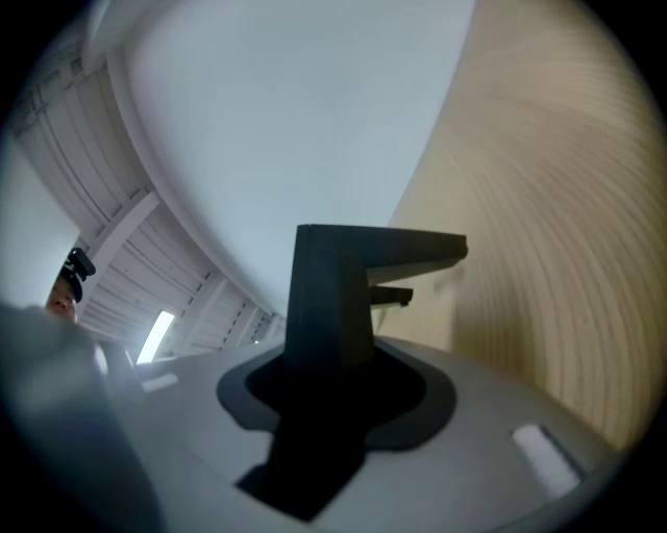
The distance between the lens and the spot at column 236, row 263 is 62.1 inches.
The distance between the lens and the spot at column 317, row 183 is 23.3 inches.
The distance between the lens and the spot at column 322, row 126 is 15.8 inches.
